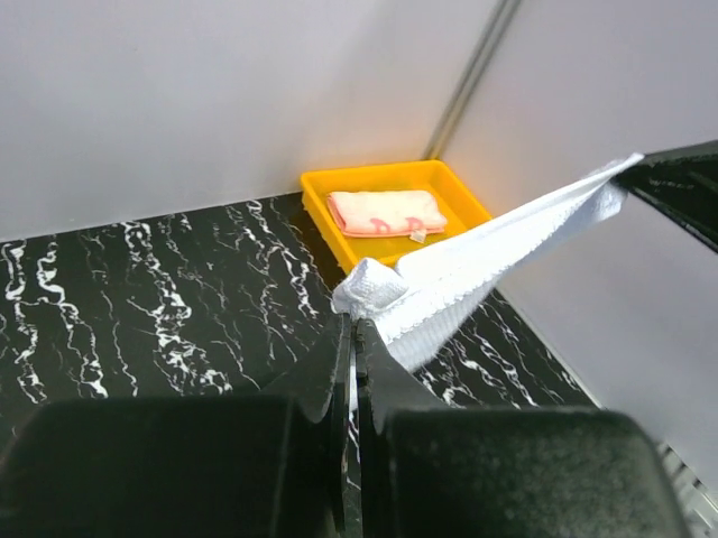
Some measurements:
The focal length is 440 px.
How far from the camera would you say point (551, 331) is? Roughly is fine. Say it as you would aloud.
=> Thirty-four inches.
depth from camera for point (38, 220)
Roughly is fine. Say it as you would aloud.
=> Twenty-five inches.
I need the actual distance from point (159, 225) to point (551, 331), not the on-screen one. Roughly is fine. Say it as you would aloud.
=> Thirty inches.
Which is closer: point (37, 241), point (578, 117)?
=> Point (37, 241).
In this picture, how far from the camera is point (159, 225)? Roughly is fine. Say it as you would aloud.
=> Twenty-nine inches.
